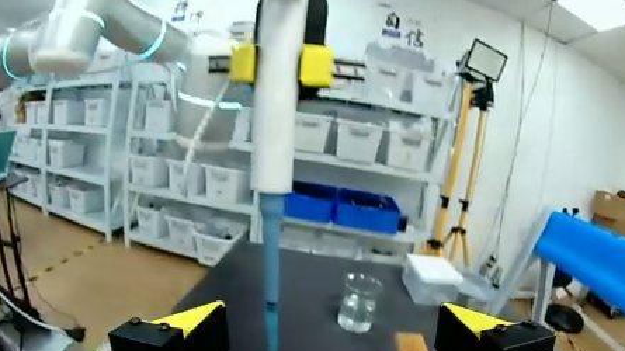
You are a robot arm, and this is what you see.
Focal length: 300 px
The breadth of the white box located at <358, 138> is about 0.8 ft.
